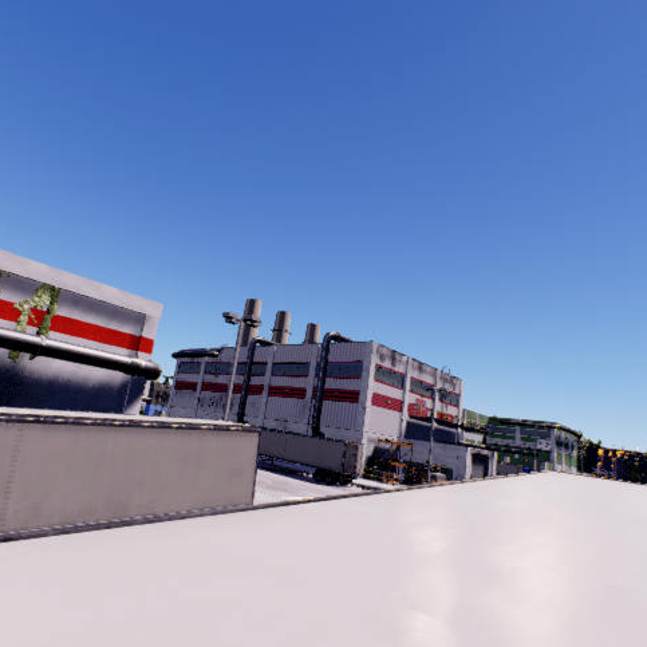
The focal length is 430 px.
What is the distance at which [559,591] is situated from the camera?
2.21 metres

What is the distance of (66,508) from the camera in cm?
1025

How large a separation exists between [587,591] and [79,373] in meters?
26.7

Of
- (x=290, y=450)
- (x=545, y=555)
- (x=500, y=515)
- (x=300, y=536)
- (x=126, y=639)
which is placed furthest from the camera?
(x=290, y=450)

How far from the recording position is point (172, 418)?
14818mm

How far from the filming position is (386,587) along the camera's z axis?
198 cm

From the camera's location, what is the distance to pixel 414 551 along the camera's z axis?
2596 mm

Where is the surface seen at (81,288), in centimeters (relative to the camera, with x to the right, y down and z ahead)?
(-1412, -191, 2410)

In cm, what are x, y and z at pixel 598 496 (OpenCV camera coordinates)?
(379, 243, 611)

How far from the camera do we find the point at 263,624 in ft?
4.91

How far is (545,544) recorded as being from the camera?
3.13 m

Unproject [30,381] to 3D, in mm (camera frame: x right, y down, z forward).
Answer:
(-15818, 3193, 21924)

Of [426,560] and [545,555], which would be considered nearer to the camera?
[426,560]

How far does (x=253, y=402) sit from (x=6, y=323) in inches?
1558

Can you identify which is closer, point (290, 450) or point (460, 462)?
point (290, 450)

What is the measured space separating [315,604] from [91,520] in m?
11.6

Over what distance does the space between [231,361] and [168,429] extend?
52.9m

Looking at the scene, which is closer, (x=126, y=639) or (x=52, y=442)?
(x=126, y=639)

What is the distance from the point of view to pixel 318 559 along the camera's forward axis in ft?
7.39

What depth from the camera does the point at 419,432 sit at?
55.9 meters

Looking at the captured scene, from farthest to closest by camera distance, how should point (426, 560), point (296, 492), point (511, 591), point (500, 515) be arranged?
point (296, 492) → point (500, 515) → point (426, 560) → point (511, 591)

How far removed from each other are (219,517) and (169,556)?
2.68 feet

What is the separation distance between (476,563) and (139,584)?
187 cm
